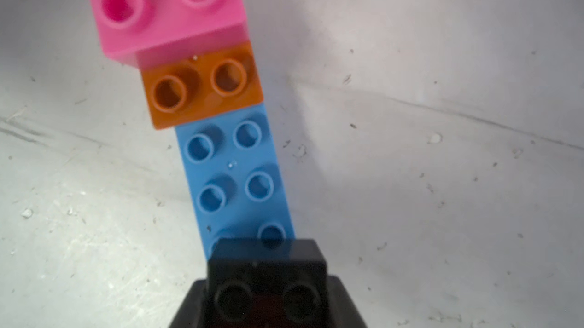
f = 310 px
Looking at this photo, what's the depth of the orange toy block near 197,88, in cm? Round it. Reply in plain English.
Depth: 9cm.
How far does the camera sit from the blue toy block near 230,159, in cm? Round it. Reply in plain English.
10cm or so.
